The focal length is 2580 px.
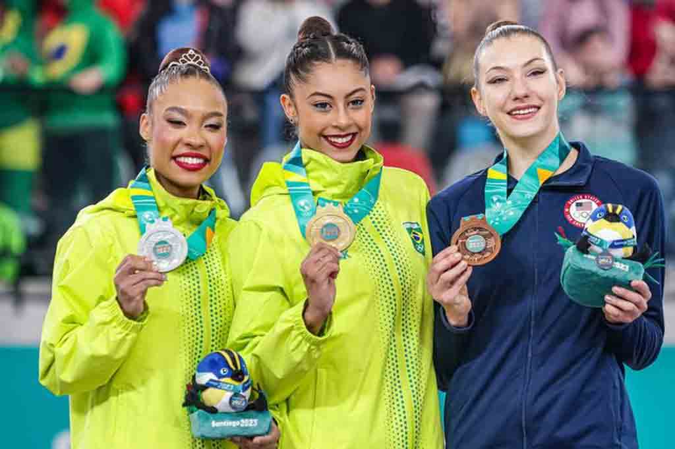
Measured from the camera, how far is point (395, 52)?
1480cm

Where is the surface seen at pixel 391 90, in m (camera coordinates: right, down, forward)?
(0.30, -0.73, 14.09)

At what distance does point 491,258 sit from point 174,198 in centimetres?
105

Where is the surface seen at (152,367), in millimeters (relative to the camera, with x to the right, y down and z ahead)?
(-528, 407, 7363)

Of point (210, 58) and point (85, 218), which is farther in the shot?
point (210, 58)

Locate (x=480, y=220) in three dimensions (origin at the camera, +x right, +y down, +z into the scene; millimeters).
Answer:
(398, -12, 7184)

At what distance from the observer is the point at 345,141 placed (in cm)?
767

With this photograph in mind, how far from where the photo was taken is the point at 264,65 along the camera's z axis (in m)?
15.4

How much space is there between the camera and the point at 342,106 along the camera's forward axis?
765 centimetres

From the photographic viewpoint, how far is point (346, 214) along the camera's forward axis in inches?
293

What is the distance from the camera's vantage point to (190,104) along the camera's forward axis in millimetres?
7695

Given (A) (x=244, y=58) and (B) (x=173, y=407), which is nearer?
(B) (x=173, y=407)

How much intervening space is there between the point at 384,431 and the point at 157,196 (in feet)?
3.28

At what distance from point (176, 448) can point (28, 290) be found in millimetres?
6940

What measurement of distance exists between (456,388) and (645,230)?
73cm

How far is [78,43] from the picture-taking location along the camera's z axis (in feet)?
49.3

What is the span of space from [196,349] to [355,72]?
0.98 meters

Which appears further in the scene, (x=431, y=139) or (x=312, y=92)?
(x=431, y=139)

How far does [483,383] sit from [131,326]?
3.39ft

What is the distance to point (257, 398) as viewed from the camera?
705 centimetres

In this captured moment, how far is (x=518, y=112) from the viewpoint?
757 cm
